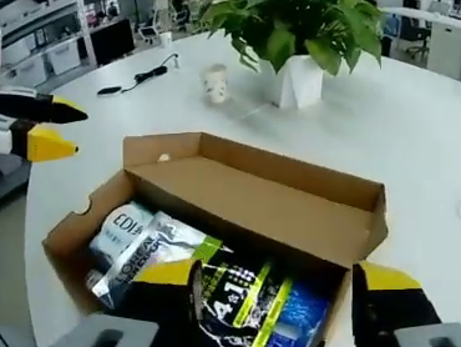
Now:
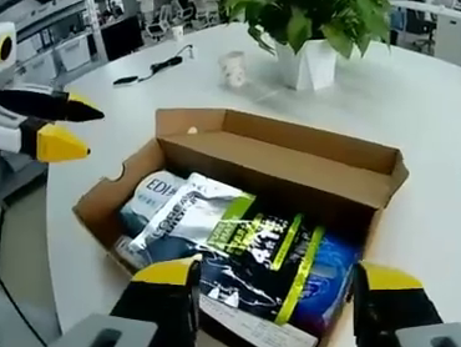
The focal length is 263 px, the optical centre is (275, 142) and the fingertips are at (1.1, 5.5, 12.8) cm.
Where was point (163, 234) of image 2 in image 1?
[126, 279]
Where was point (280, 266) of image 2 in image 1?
[242, 323]
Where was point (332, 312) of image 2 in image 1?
out of view
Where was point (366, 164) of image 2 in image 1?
[347, 199]
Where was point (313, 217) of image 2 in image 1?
[282, 267]
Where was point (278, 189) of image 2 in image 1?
[246, 234]
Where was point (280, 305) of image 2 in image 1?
out of view
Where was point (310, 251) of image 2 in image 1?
[276, 307]
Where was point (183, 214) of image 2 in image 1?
[146, 258]
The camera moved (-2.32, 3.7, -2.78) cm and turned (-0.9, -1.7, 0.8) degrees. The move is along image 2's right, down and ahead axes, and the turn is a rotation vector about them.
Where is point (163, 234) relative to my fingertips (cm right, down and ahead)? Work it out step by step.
In image 1: (126, 279)
Lens distortion: too large to triangulate
Depth ≈ 22.1 cm
Right of the camera ≈ -10.5 cm
Down from the camera ≈ 8.6 cm
Offset = (right, down, depth) - fingertips = (-10.5, 8.6, 22.1) - (1.1, 5.5, 12.8) = (-11.6, 3.1, 9.3) cm
Between the fingers? no
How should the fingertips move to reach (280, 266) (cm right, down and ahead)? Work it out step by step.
In image 1: (242, 323)
Lens distortion: too large to triangulate
Depth ≈ 20.1 cm
Right of the camera ≈ 0.5 cm
Down from the camera ≈ 10.3 cm
Offset = (right, down, depth) - fingertips = (0.5, 10.3, 20.1) - (1.1, 5.5, 12.8) = (-0.6, 4.8, 7.3) cm
Between the fingers? no
